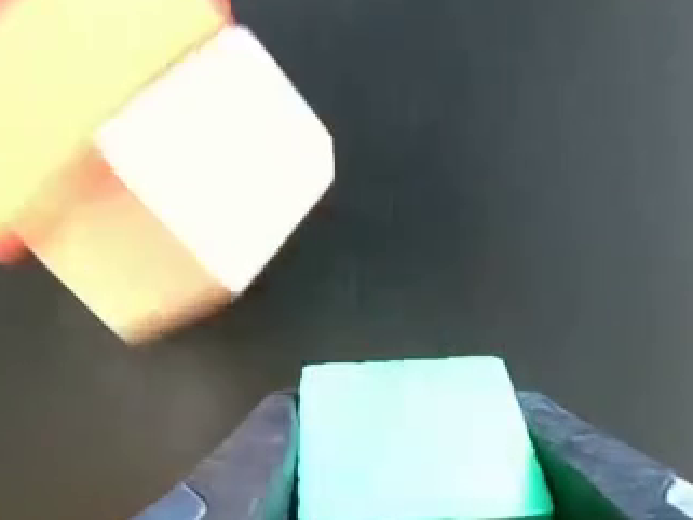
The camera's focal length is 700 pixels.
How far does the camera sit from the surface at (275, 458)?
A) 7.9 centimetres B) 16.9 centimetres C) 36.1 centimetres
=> A)
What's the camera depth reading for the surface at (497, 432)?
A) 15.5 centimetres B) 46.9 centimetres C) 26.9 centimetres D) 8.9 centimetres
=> D)
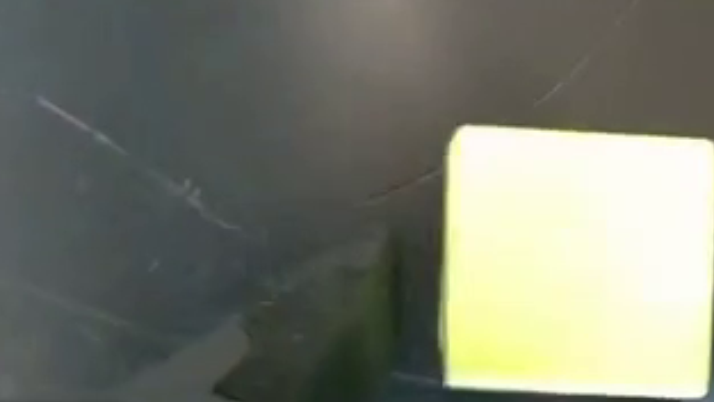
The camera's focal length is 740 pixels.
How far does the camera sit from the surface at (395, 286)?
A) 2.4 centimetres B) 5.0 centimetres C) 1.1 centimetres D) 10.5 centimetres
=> D)
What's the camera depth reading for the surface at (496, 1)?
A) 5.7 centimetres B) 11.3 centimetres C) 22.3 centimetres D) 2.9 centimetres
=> B)
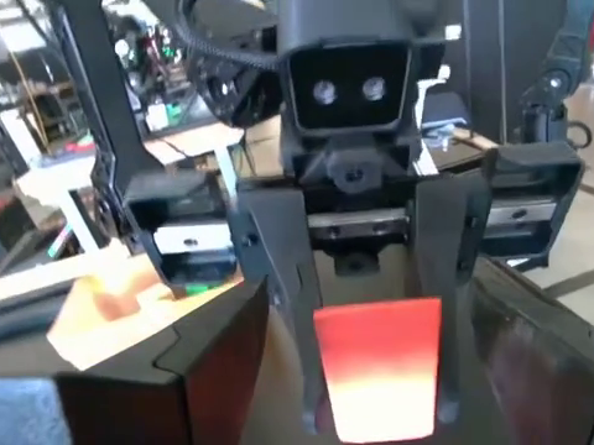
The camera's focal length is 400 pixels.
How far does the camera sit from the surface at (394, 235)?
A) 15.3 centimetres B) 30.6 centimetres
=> A)
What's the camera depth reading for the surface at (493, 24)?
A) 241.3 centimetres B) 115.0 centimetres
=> A)
